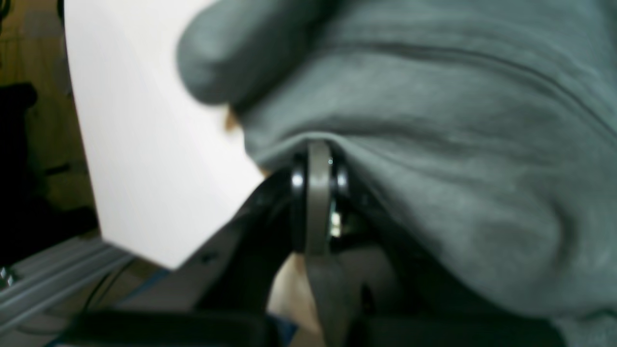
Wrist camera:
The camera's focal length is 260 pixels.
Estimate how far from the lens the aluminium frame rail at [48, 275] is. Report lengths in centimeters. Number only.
40.1
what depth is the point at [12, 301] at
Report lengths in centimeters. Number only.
35.8
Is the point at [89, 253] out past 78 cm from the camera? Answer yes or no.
no
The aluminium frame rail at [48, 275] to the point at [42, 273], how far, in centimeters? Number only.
0.9
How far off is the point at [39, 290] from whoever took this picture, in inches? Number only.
15.1
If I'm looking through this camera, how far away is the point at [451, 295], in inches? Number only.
2.1
